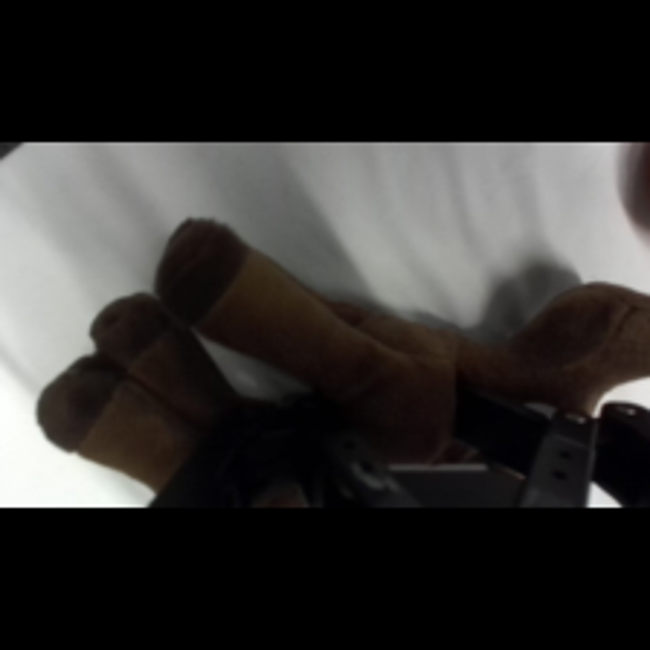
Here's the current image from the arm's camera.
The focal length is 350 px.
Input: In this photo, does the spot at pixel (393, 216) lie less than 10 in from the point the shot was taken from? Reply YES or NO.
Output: YES
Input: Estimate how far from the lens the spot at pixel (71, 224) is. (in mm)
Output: 132 mm
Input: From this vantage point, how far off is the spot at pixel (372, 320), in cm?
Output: 13.3 cm
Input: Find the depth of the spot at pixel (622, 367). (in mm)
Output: 118 mm
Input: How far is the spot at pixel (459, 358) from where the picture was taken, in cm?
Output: 13.2 cm
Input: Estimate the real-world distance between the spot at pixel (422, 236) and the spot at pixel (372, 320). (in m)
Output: 0.047 m
